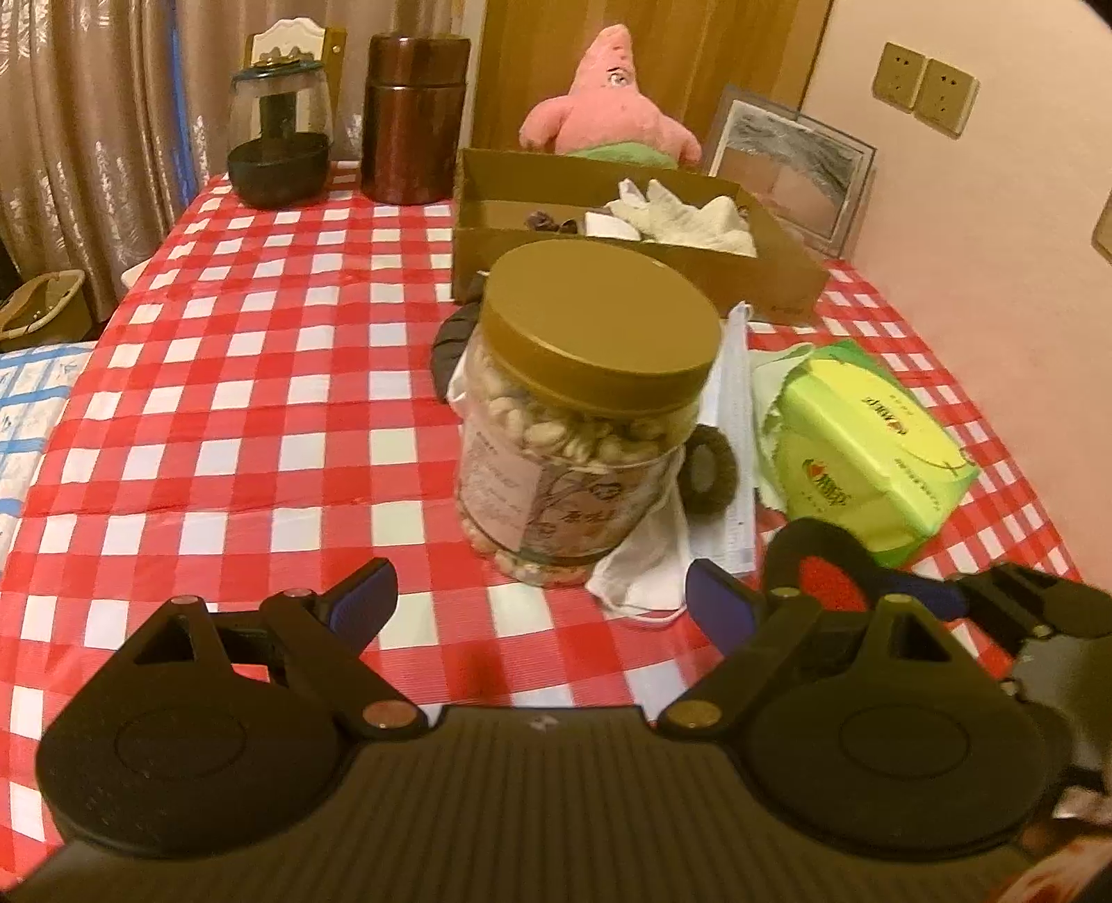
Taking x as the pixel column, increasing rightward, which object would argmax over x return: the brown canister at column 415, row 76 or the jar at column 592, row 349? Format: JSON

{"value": "the jar"}

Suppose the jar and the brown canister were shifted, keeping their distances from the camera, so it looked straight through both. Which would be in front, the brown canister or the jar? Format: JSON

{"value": "the jar"}

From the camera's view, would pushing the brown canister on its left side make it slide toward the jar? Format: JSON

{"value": "yes"}

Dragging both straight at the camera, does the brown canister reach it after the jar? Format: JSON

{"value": "yes"}

